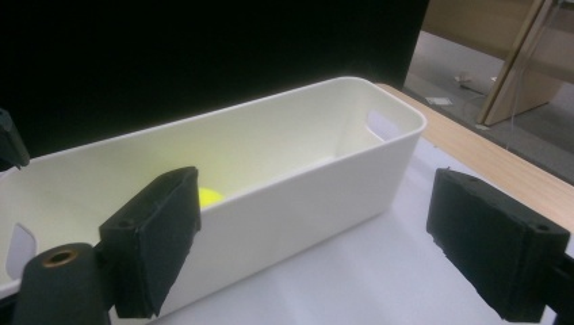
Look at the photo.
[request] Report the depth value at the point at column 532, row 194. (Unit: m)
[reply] 0.314 m.
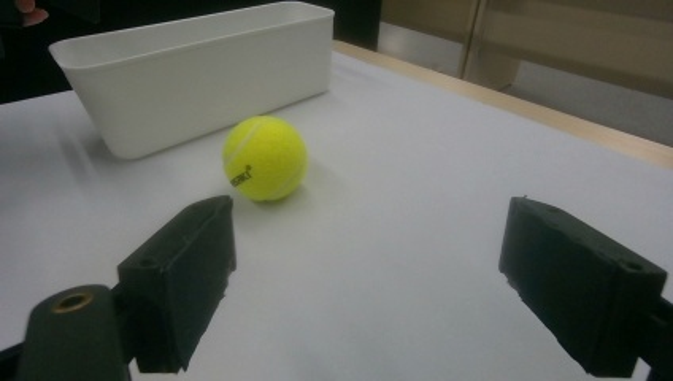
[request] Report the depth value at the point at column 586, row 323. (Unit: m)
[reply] 0.071 m.
